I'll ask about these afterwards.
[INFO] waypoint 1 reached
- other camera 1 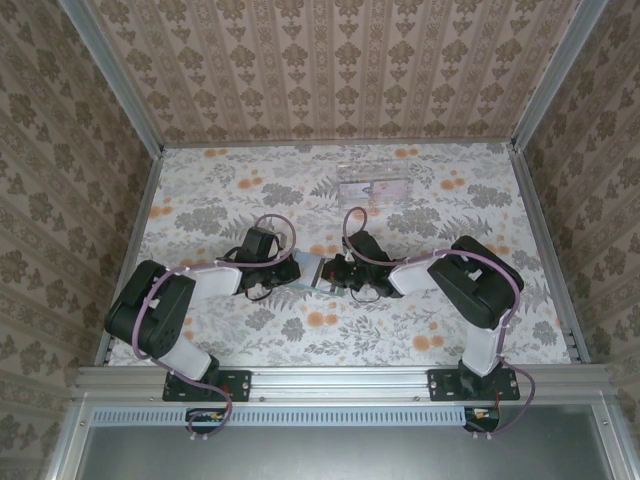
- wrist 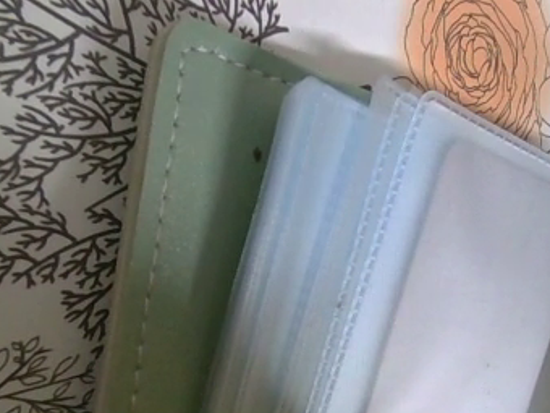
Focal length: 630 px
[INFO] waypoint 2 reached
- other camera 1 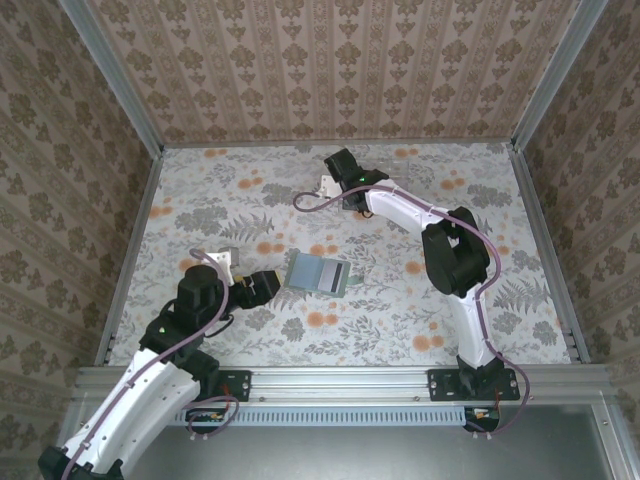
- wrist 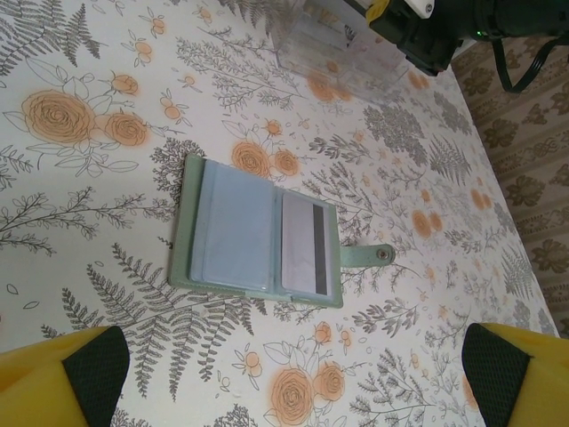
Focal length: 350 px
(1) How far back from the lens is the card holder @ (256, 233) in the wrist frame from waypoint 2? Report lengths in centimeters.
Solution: From the lens, the card holder @ (256, 233) in the wrist frame from waypoint 2 is about 27.5 centimeters away.
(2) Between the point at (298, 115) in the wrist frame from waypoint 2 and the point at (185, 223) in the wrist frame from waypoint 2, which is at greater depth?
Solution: As for the point at (298, 115) in the wrist frame from waypoint 2 and the point at (185, 223) in the wrist frame from waypoint 2, the farther away is the point at (298, 115) in the wrist frame from waypoint 2.
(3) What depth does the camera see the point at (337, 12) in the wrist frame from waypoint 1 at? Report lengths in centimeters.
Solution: From the lens, the point at (337, 12) in the wrist frame from waypoint 1 is about 10.1 centimeters away.
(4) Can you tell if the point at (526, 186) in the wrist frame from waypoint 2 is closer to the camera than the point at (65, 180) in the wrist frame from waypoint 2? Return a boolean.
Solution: false
